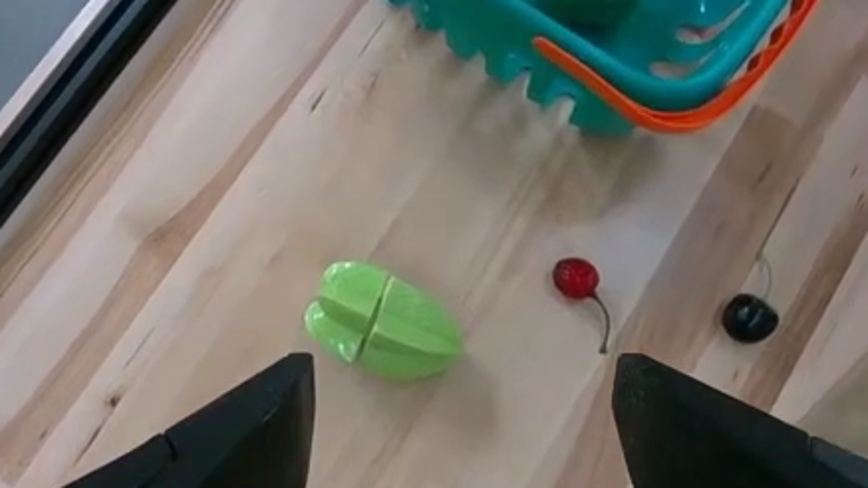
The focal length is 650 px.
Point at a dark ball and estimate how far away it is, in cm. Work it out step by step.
Position in the image: (747, 320)
Edge pixels: (730, 302), (765, 337)
Apparent span = √((765 - 730)² + (337 - 302)²) = 49 px
True span ≈ 2.5 cm
Depth = focal length · true span / apparent span = 650 · 2.5 / 49 = 33.2 cm
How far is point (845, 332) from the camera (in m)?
0.34
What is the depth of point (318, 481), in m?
0.33
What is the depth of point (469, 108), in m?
0.37
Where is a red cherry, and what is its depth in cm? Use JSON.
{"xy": [577, 278], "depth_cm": 33.9}
